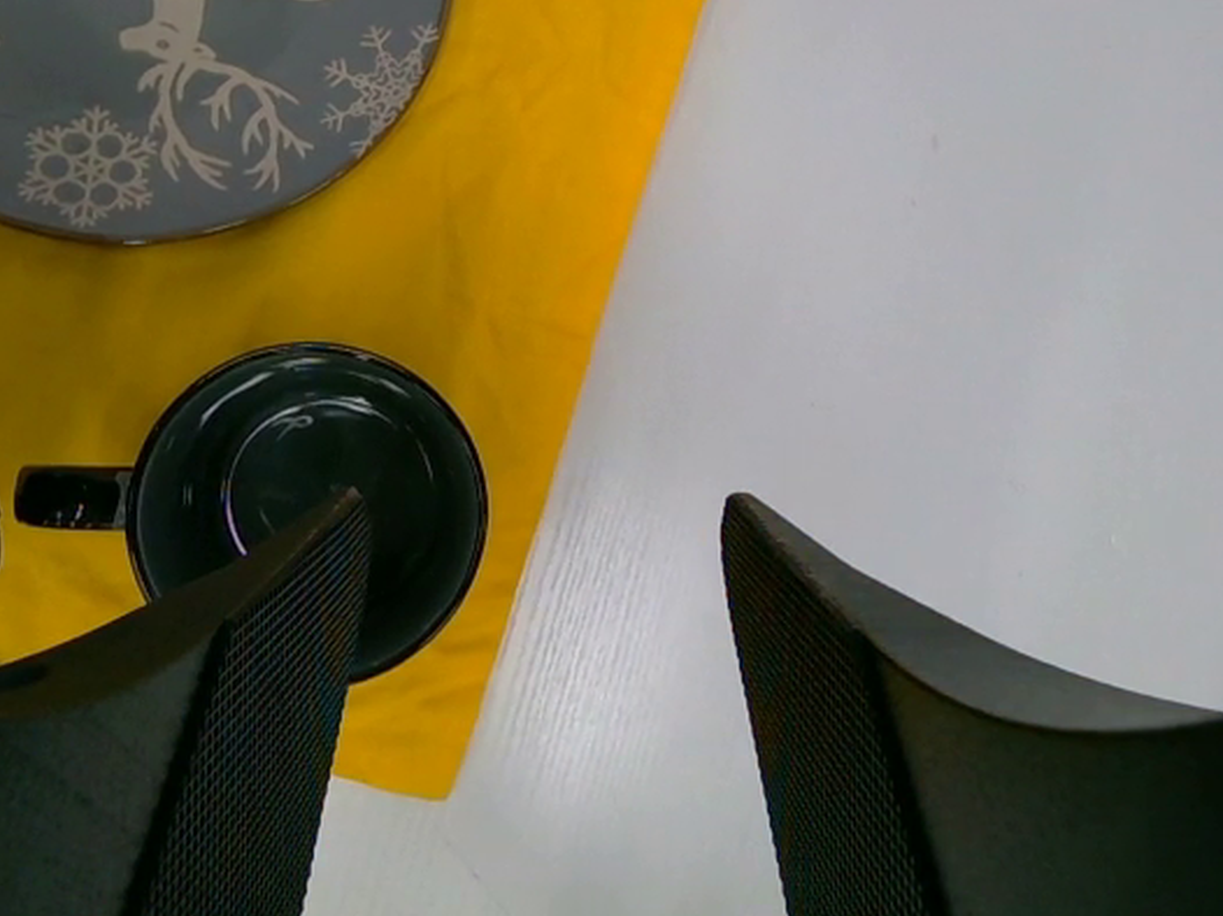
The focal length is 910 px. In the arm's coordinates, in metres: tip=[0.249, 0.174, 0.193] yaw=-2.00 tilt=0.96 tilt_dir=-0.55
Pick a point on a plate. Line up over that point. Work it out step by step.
Plate: pixel (142, 43)
Going straight down, the gripper lands at: (485, 495)
Gap right in the picture ≈ -0.112 m
Gap up in the picture ≈ 0.149 m
Picture right, in the arm's axes = (cos(yaw), sin(yaw)) = (cos(-2.00), sin(-2.00)) = (-0.416, -0.909)
Picture up, in the arm's axes = (-sin(yaw), cos(yaw)) = (0.909, -0.416)
Move = gap right × picture right + gap up × picture up = -0.112 × (-0.416, -0.909) + 0.149 × (0.909, -0.416) = (0.182, 0.040) m
Target = tip + move = (0.249, 0.174) + (0.182, 0.040) = (0.431, 0.214) m
Distance to move = √(0.182² + 0.040²) = 0.186 m
Already lined up (within 0.02 m)? 0.186 ≥ 0.02, so no
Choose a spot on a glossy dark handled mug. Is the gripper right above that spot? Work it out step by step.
Glossy dark handled mug: pixel (287, 426)
Going straight down, the gripper lands at: (485, 495)
Gap right in the picture ≈ -0.059 m
Gap up in the picture ≈ 0.020 m
Picture right, in the arm's axes = (cos(yaw), sin(yaw)) = (cos(-2.00), sin(-2.00)) = (-0.416, -0.909)
Picture up, in the arm's axes = (-sin(yaw), cos(yaw)) = (0.909, -0.416)
Move = gap right × picture right + gap up × picture up = -0.059 × (-0.416, -0.909) + 0.020 × (0.909, -0.416) = (0.043, 0.045) m
Target = tip + move = (0.249, 0.174) + (0.043, 0.045) = (0.292, 0.219) m
Distance to move = √(0.043² + 0.045²) = 0.062 m
Lined up (within 0.02 m)? 0.062 ≥ 0.02, so no
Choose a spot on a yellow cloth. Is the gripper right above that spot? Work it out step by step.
Yellow cloth: pixel (463, 252)
Going straight down, the gripper lands at: (485, 495)
Gap right in the picture ≈ -0.001 m
Gap up in the picture ≈ 0.084 m
Picture right, in the arm's axes = (cos(yaw), sin(yaw)) = (cos(-2.00), sin(-2.00)) = (-0.416, -0.909)
Picture up, in the arm's axes = (-sin(yaw), cos(yaw)) = (0.909, -0.416)
Move = gap right × picture right + gap up × picture up = -0.001 × (-0.416, -0.909) + 0.084 × (0.909, -0.416) = (0.077, -0.034) m
Target = tip + move = (0.249, 0.174) + (0.077, -0.034) = (0.326, 0.140) m
Distance to move = √(0.077² + (-0.034)²) = 0.084 m
Lined up (within 0.02 m)? 0.084 ≥ 0.02, so no
